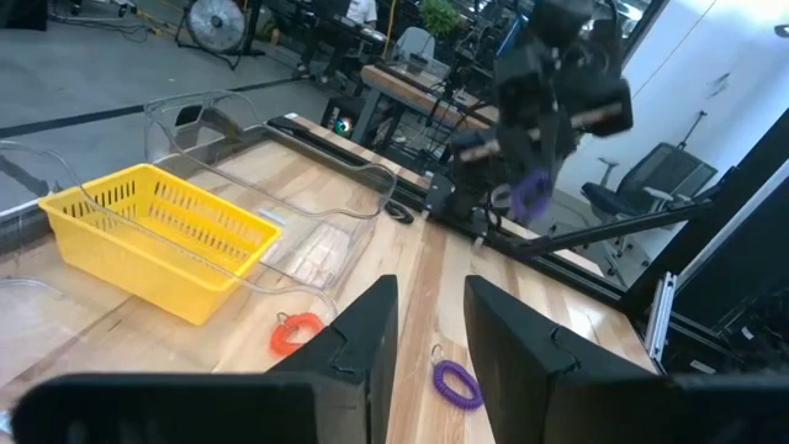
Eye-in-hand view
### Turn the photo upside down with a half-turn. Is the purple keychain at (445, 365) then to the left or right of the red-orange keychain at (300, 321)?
left

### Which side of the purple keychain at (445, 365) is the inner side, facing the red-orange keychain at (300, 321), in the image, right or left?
left

